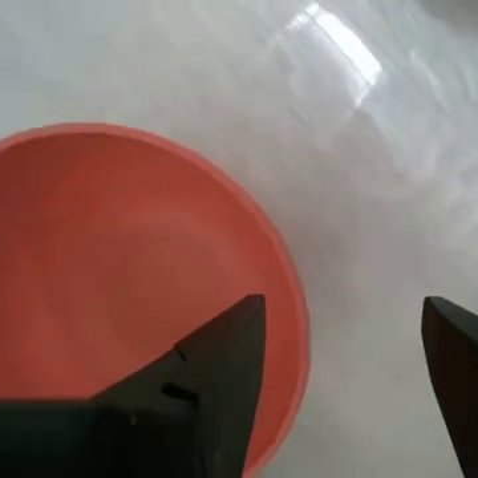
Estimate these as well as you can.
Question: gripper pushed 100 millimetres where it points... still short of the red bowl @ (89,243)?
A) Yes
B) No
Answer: B)

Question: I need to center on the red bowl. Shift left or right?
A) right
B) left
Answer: B)

